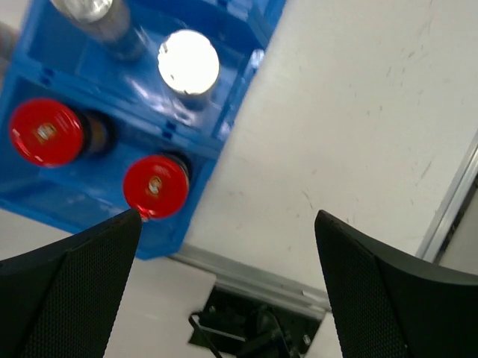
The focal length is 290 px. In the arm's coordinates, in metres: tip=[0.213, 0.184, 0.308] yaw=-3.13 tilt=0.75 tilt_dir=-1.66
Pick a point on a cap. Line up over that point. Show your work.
Cap: at (47, 136)
Where the gripper would land: (216, 166)
Error right in the image: about -0.168 m
Error up in the image: about 0.041 m
Image right, in the arm's axes = (cos(yaw), sin(yaw)) = (cos(-3.13), sin(-3.13)) = (-1.000, -0.012)
Image up, in the arm's axes = (-sin(yaw), cos(yaw)) = (0.012, -1.000)
Move = error right * image right + error up * image up = -0.168 * (-1.000, -0.012) + 0.041 * (0.012, -1.000) = (0.168, -0.039) m
New position = tip + move = (0.213, 0.184) + (0.168, -0.039) = (0.381, 0.145) m
Distance to move = sqrt(0.168^2 + (-0.039)^2) = 0.172 m
Lined up before the move (within 0.02 m)? 0.172 >= 0.02, so no
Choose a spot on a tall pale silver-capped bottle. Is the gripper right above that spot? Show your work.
Tall pale silver-capped bottle: at (107, 20)
Where the gripper would land: (216, 166)
Error right in the image: about -0.105 m
Error up in the image: about 0.149 m
Image right, in the arm's axes = (cos(yaw), sin(yaw)) = (cos(-3.13), sin(-3.13)) = (-1.000, -0.012)
Image up, in the arm's axes = (-sin(yaw), cos(yaw)) = (0.012, -1.000)
Move = error right * image right + error up * image up = -0.105 * (-1.000, -0.012) + 0.149 * (0.012, -1.000) = (0.107, -0.148) m
New position = tip + move = (0.213, 0.184) + (0.107, -0.148) = (0.320, 0.036) m
Distance to move = sqrt(0.107^2 + (-0.148)^2) = 0.183 m
Lined up (within 0.02 m)? 0.183 >= 0.02, so no
